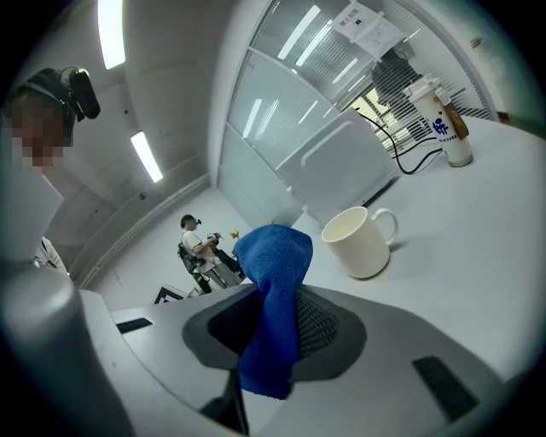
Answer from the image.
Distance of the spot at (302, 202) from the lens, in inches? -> 14.6 in
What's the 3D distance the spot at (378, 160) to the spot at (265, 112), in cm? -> 140.0 cm
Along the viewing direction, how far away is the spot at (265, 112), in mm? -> 1176 mm
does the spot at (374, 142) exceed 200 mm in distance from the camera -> Yes
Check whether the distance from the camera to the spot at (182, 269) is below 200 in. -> Yes
